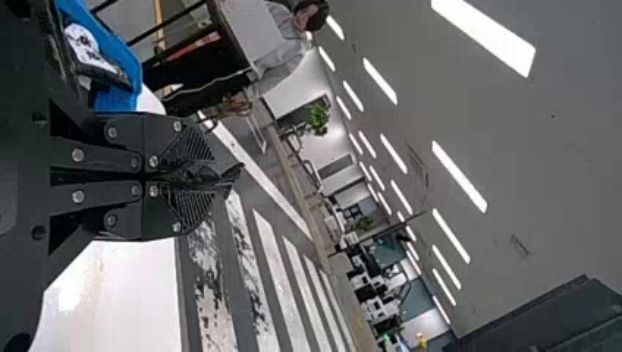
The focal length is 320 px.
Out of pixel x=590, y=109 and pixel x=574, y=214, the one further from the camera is pixel x=574, y=214.
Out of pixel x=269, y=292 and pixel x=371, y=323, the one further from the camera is pixel x=371, y=323.
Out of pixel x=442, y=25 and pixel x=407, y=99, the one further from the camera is pixel x=407, y=99.
